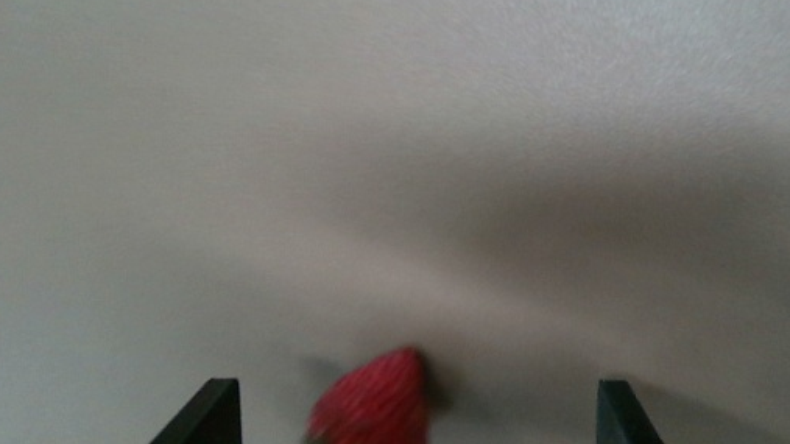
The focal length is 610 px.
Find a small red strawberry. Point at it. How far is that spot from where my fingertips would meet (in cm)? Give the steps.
Where the fingertips would meet: pixel (420, 392), depth: about 16.4 cm
Small red strawberry: pixel (368, 422), depth: about 14.5 cm
Forward = object depth - fingertip depth = 14.5 - 16.4 = -1.9 cm
Right of the fingertips: about -1.1 cm
Down from the fingertips: about 0.0 cm
Distance = sqrt(forward^2 + right^2 + down^2) = sqrt((-1.9)^2 + (-1.1)^2 + 0.0^2) = 2.2 cm
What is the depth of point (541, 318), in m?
0.149
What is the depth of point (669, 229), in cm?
13.8
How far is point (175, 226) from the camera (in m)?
0.175
